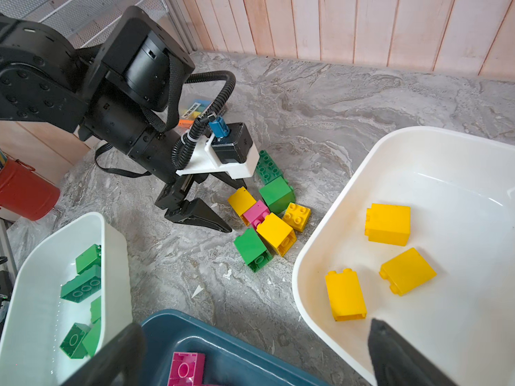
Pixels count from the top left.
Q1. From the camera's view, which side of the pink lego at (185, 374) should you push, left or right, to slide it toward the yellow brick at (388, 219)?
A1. left

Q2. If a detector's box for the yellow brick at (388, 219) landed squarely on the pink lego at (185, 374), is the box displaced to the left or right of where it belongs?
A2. left

